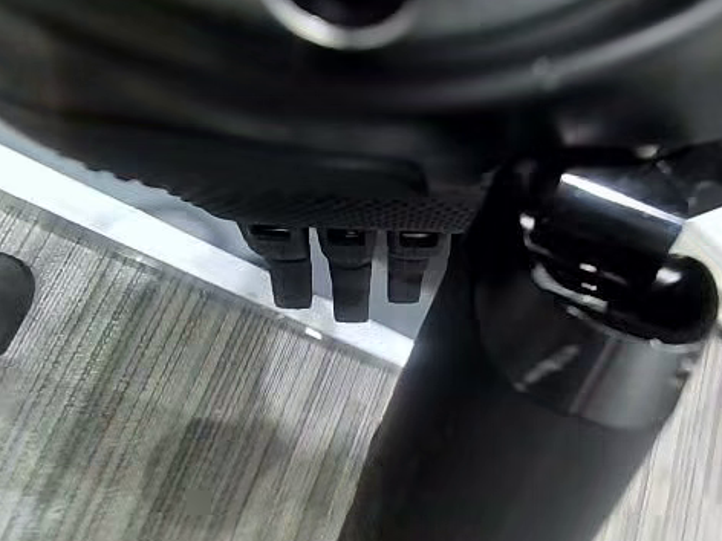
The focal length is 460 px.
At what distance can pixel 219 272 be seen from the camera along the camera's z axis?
0.465 metres

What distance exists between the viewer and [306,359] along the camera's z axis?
604 mm

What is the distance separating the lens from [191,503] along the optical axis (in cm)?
53.3

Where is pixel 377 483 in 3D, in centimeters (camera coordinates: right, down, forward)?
(0.3, 3.8, 7.9)

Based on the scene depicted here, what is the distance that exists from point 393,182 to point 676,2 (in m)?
0.035

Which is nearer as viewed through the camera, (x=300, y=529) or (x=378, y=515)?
(x=378, y=515)

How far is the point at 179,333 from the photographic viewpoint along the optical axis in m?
0.552

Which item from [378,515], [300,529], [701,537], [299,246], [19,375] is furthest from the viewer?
[701,537]

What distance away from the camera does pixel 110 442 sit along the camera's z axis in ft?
1.687

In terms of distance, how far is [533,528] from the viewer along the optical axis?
61 millimetres

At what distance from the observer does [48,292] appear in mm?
513

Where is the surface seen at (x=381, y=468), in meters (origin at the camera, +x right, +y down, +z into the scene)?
(0.004, 0.035, 0.078)

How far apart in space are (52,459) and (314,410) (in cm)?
27.6

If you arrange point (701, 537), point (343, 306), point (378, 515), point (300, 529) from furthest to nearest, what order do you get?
point (701, 537)
point (300, 529)
point (343, 306)
point (378, 515)

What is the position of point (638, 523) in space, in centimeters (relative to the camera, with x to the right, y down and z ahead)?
(53.4, 48.7, 81.1)

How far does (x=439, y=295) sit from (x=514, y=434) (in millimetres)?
24

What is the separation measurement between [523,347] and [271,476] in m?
0.583

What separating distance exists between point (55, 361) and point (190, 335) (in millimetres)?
129

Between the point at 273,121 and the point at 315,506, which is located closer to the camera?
the point at 273,121

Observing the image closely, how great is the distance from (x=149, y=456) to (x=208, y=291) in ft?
0.640

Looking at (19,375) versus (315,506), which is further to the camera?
(315,506)

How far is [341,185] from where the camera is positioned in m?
0.067

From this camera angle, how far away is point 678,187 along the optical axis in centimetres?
5.7
